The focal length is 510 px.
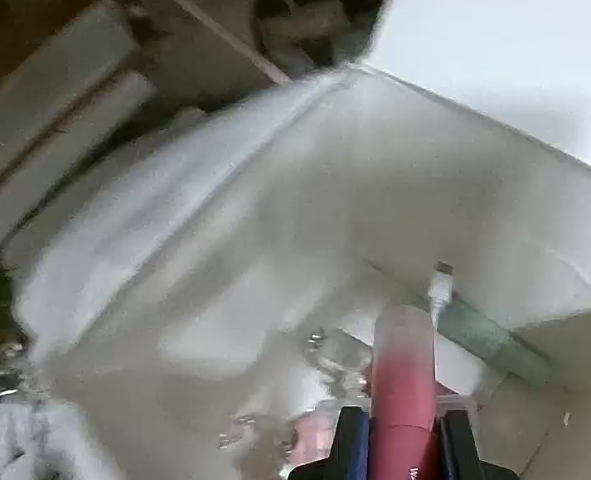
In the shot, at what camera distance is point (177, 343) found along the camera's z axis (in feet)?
0.60

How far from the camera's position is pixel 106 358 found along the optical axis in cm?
15.0

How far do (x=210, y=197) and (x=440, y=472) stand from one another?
0.10 m

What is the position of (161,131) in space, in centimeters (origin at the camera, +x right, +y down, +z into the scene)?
(-8.2, -6.5, 29.4)

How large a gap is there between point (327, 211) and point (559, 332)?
0.405 ft

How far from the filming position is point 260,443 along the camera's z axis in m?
0.24

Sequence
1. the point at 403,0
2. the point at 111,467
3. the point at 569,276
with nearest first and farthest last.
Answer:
the point at 111,467
the point at 403,0
the point at 569,276

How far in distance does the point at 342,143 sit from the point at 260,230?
47 millimetres

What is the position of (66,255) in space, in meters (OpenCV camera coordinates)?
(-0.081, 0.004, 0.168)

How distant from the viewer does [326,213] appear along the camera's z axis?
8.66 inches

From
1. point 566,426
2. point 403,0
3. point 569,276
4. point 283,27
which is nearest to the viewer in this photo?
point 403,0

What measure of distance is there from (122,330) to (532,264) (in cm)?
16.0

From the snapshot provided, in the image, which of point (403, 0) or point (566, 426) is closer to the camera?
point (403, 0)

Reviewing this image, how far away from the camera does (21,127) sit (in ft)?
0.81

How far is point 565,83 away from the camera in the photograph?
0.14 meters

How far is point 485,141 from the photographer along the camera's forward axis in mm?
165

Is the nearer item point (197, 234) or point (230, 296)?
point (197, 234)

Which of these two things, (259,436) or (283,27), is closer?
(259,436)

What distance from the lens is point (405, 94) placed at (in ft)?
0.56

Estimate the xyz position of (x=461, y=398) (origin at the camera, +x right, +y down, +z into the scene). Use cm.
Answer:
(8.4, 8.1, 24.2)

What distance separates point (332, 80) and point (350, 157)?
0.143ft

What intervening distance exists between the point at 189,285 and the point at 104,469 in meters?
0.07

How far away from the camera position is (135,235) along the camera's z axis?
0.15m
